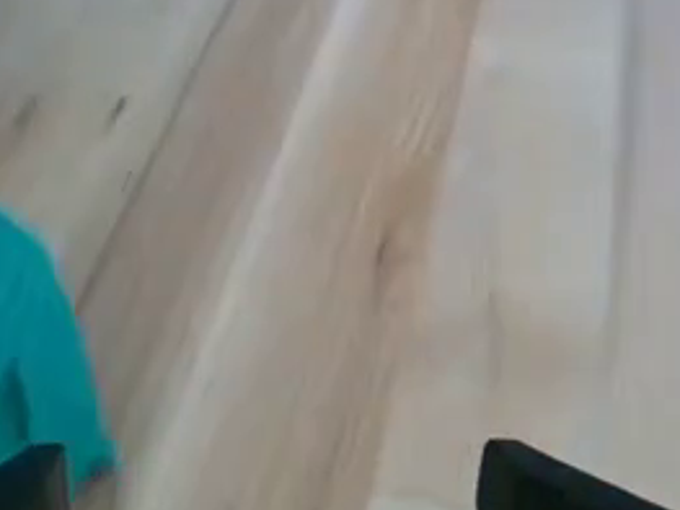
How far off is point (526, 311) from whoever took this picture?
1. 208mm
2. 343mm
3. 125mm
1
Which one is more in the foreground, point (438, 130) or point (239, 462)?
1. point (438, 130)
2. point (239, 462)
2
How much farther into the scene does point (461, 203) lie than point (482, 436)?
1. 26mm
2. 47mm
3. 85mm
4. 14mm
2
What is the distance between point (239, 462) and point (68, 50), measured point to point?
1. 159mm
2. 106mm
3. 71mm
1
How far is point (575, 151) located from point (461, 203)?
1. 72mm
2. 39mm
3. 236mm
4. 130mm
2
